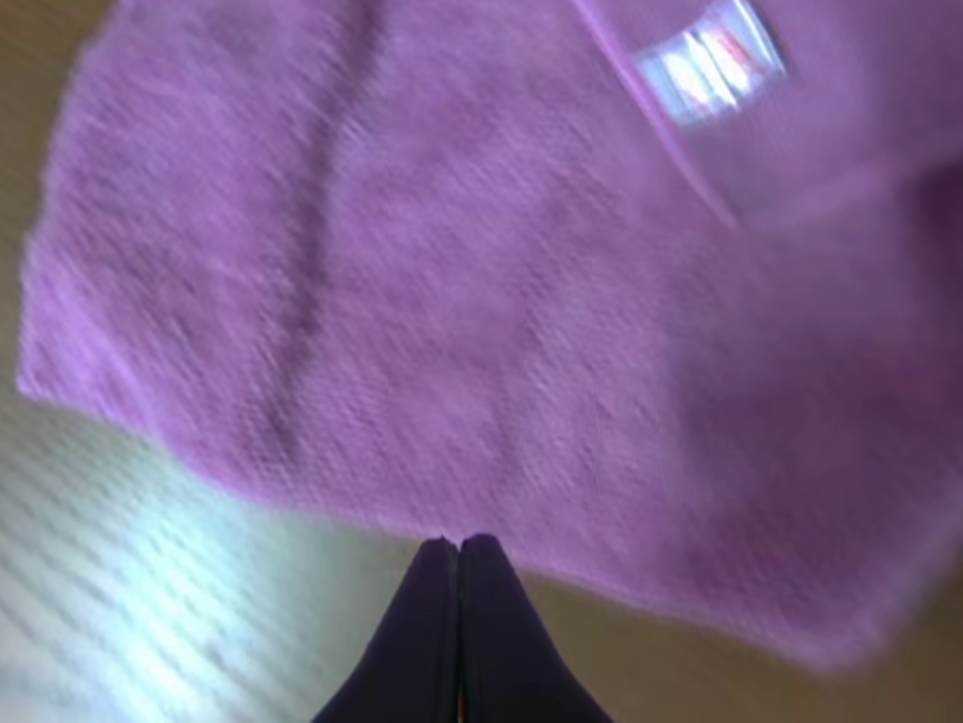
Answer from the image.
(1) Relative to the photo, should the mauve cloth at <467, 306> be pushed down or up so it arrives at the small white tag?
Solution: Up
(2) Hey, quick question: would the small white tag be narrow enough for the gripper if the fingers open to 0.068 metres? Reply YES or NO.
Solution: YES
(3) With the mauve cloth at <467, 306> as the goal, is the required motion of the small white tag to the left or to the right in the image?
Solution: Left
